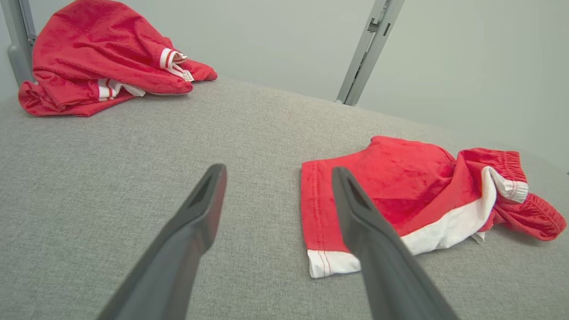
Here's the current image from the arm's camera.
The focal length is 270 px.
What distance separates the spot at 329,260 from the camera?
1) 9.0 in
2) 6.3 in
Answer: 1
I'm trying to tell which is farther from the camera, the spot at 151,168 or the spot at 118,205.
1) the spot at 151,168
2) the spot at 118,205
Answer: 1
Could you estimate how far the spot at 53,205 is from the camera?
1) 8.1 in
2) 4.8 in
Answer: 1
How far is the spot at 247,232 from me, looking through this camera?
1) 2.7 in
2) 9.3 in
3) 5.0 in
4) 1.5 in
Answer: 2
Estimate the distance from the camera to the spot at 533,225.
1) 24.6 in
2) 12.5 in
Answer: 2
